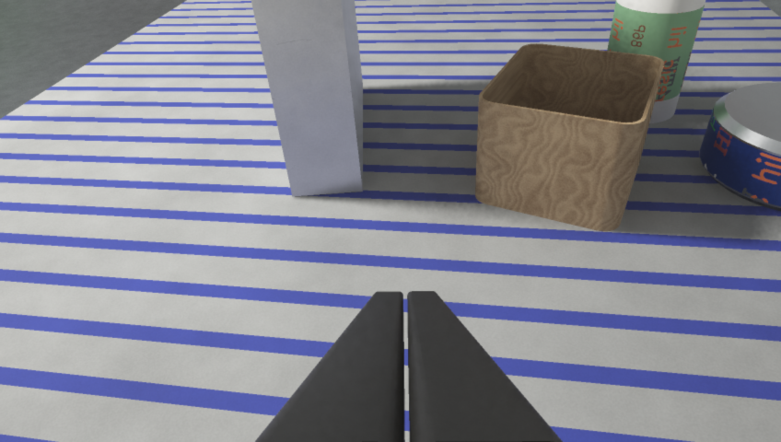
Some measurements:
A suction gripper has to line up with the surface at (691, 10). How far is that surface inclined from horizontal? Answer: 89 deg
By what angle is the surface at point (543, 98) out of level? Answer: 90 deg
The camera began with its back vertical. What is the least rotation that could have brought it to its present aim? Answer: 37 deg
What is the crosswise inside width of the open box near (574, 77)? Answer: 0.071 metres
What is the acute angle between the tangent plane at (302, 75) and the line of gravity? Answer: 0 deg
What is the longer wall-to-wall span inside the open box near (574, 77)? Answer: 0.080 metres
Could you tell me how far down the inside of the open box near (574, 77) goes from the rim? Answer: 0.056 metres
